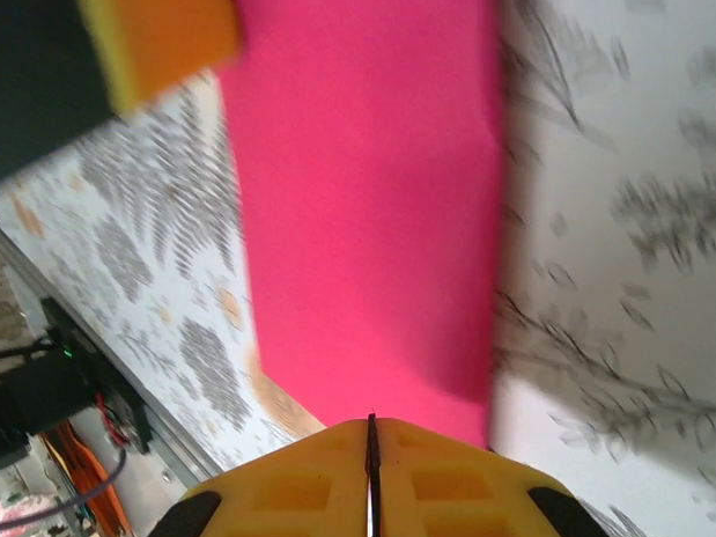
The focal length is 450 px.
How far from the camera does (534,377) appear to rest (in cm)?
9.5

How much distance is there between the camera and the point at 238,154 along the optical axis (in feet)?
0.454

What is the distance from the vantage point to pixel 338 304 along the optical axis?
132 millimetres

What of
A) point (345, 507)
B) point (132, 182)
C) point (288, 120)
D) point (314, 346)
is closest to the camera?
point (345, 507)

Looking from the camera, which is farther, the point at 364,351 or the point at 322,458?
the point at 364,351

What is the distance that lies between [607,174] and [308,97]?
70mm

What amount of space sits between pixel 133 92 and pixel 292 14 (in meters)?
0.039

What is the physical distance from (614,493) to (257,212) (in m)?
0.118

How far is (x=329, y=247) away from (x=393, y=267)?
0.023m

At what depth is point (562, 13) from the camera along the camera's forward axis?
6.7 cm

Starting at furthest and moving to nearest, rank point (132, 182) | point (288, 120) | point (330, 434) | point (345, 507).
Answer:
point (132, 182), point (288, 120), point (330, 434), point (345, 507)

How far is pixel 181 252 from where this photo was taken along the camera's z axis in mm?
198

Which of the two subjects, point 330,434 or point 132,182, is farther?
point 132,182

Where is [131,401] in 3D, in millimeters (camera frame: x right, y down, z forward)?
(-179, 104, 357)

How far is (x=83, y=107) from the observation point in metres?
0.094

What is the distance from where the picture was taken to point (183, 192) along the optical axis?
0.572 feet

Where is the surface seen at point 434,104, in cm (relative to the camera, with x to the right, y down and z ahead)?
(1.5, -3.2, 8.7)

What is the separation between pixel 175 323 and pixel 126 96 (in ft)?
0.528

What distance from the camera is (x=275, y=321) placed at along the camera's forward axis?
16.1 cm

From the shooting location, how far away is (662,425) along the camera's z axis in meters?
0.080

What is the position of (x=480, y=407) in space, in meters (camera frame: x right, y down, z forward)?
(0.030, 0.034, 0.108)

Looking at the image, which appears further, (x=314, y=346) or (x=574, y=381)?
(x=314, y=346)

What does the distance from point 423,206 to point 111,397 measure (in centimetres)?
38.7
